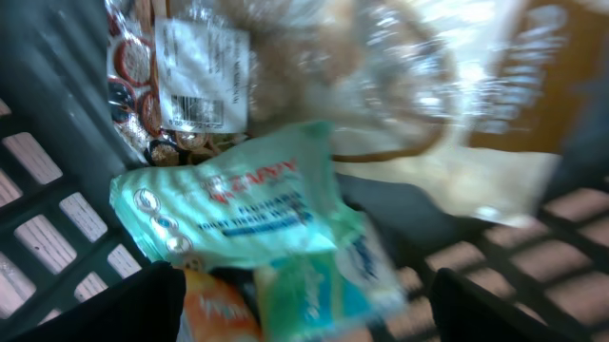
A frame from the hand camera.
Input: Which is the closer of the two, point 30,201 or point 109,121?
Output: point 30,201
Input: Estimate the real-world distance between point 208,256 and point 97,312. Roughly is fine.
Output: around 4 inches
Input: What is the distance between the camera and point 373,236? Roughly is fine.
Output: around 6 inches
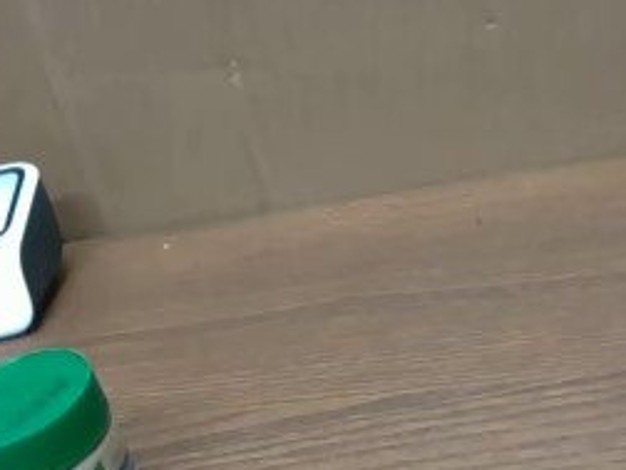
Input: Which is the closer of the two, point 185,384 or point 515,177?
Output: point 185,384
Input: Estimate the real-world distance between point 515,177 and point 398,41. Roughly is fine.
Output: around 5 inches
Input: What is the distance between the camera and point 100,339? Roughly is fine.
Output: around 21 inches
